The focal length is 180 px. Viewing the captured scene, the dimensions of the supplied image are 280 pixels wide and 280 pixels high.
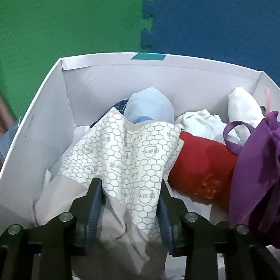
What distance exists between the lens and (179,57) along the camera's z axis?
19.7 centimetres

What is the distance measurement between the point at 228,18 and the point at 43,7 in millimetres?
422

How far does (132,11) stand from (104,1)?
2.57 inches

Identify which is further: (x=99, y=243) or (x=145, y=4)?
(x=145, y=4)

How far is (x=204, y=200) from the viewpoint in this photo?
18.5 centimetres

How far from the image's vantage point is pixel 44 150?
0.144 metres

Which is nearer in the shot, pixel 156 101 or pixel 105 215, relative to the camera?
pixel 105 215

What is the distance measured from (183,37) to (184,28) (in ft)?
0.072

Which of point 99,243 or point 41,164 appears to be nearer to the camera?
point 99,243

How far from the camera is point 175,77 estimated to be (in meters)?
0.220

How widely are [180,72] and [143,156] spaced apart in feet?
0.491

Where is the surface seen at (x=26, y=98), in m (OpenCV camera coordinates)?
(-0.354, -0.133, 0.464)

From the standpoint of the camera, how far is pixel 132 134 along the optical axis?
12.7 cm

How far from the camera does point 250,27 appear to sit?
0.928ft

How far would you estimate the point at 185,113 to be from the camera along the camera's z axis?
248mm

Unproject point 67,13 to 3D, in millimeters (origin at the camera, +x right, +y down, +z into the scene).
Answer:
(-158, -291, 303)

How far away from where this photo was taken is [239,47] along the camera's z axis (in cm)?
32.8
